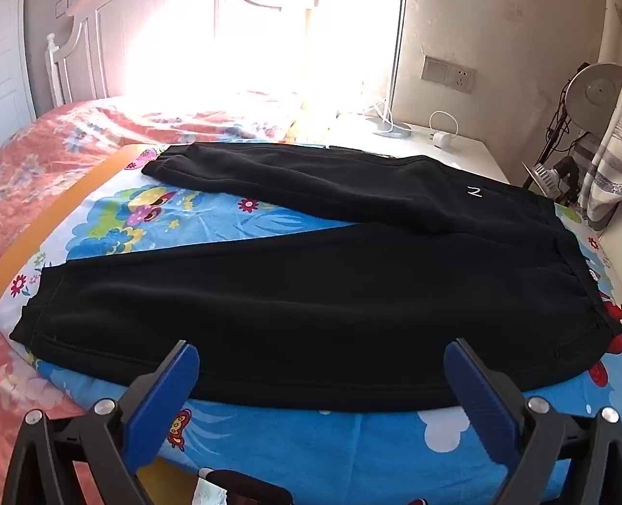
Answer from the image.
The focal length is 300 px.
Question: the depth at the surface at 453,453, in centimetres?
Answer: 20.4 cm.

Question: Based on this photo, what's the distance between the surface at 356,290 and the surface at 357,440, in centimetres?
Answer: 15.9 cm.

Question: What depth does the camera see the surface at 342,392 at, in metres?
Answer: 0.244 m.

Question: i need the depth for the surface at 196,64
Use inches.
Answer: 34.4 in.

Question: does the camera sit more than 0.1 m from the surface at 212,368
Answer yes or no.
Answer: Yes.

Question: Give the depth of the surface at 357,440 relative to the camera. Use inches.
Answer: 8.6 in.

